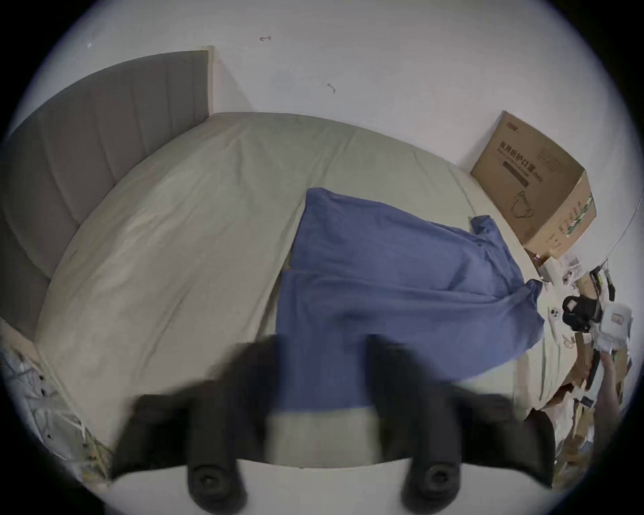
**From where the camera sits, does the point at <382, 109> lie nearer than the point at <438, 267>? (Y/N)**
N

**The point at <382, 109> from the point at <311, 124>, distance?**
37.1 cm or so.

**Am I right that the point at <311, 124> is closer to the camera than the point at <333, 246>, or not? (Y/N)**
N

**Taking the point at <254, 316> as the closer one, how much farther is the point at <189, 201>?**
8.6 cm farther.

